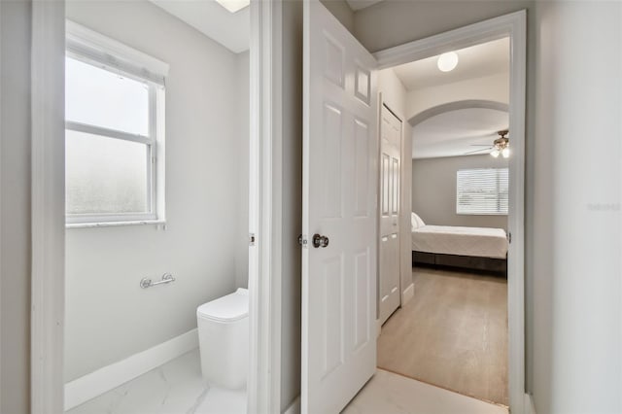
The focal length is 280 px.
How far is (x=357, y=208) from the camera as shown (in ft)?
5.41

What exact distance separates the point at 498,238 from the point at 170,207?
4.89 m

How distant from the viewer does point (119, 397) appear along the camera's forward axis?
1.61 metres

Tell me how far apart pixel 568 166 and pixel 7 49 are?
4.91 feet

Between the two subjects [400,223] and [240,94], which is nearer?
[240,94]

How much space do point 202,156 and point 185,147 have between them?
163 mm

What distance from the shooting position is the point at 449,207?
785cm

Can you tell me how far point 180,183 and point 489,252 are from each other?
481 cm

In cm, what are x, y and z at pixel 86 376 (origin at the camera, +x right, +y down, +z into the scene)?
(-128, 97, 160)

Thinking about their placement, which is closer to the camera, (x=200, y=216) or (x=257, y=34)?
(x=257, y=34)

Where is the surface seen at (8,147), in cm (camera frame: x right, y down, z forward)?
(-66, -13, 61)

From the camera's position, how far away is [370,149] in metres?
1.78

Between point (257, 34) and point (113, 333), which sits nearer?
point (257, 34)

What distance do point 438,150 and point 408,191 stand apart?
14.3 ft

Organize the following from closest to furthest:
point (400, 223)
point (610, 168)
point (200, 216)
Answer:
point (610, 168) → point (200, 216) → point (400, 223)

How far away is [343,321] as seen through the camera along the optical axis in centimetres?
152

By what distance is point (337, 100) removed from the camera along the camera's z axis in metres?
1.46

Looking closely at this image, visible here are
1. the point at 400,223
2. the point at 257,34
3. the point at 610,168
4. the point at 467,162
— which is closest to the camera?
the point at 610,168

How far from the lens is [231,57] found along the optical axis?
2.53 m

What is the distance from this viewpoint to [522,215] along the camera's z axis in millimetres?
1486

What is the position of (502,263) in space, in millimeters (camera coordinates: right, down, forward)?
(3233, 958, 4711)

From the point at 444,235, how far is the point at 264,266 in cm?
464

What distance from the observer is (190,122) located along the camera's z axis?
2184mm
